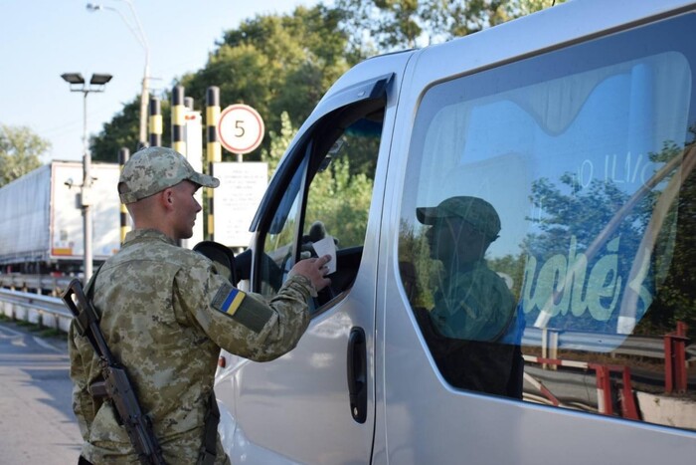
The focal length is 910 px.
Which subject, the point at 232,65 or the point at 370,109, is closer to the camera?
the point at 370,109

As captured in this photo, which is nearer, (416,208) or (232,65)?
(416,208)

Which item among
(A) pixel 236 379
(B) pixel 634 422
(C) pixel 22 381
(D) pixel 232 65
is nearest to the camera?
(B) pixel 634 422

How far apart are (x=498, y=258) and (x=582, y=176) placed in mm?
341

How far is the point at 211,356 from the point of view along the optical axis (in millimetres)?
2717

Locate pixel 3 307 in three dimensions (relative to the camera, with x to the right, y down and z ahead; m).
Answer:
(-7.89, 1.71, 20.92)

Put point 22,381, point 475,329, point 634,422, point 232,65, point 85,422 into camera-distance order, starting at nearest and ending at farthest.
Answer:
1. point 634,422
2. point 475,329
3. point 85,422
4. point 22,381
5. point 232,65

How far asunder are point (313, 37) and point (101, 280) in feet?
161

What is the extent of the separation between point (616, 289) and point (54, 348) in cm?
1255

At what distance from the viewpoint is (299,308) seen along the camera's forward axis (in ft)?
8.60

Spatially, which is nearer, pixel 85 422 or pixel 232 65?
pixel 85 422

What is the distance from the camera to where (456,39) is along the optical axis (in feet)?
8.48

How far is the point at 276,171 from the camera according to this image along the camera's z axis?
353 cm

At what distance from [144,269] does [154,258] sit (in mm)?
43

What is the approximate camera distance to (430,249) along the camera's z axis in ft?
8.28

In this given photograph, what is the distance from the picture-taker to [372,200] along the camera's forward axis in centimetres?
273

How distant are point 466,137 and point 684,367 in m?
0.95

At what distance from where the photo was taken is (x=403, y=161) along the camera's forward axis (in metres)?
2.64

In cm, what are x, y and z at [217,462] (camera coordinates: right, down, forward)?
(-39, 69, 274)

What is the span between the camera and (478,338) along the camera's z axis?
2330 mm

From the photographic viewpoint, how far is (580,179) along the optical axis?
2.06m

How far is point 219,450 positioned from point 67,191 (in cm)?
2708

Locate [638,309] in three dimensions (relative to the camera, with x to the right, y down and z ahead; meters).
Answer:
(0.60, 0.16, 1.88)
